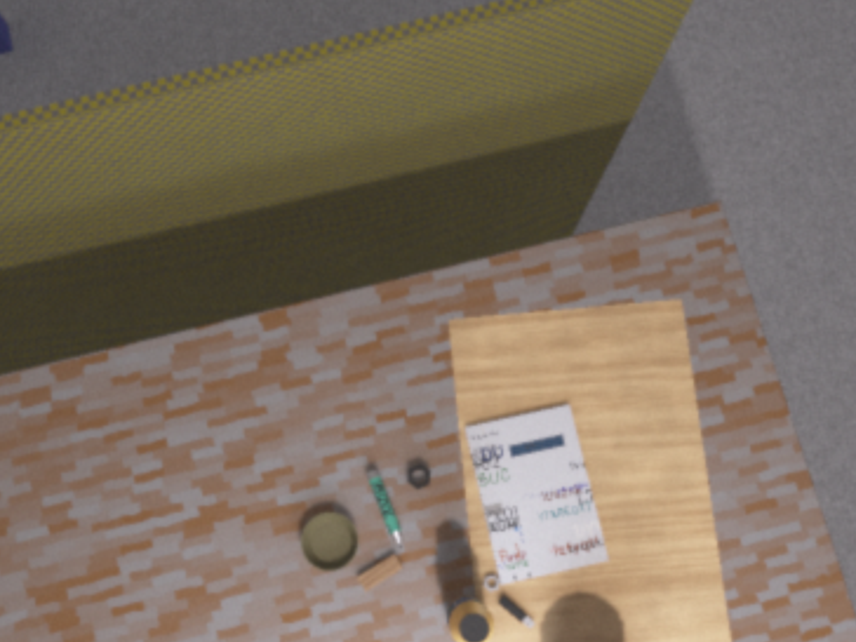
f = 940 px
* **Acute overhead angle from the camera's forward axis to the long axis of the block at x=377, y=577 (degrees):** 55°
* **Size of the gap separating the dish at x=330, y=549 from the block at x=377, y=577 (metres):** 0.02 m
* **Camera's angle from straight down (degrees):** 13°
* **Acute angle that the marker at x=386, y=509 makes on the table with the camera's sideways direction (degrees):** 68°
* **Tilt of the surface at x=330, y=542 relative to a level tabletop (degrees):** 0°
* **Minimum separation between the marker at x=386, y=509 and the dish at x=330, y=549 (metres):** 0.03 m
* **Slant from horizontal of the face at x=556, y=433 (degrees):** 0°
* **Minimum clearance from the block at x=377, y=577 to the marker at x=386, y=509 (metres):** 0.01 m
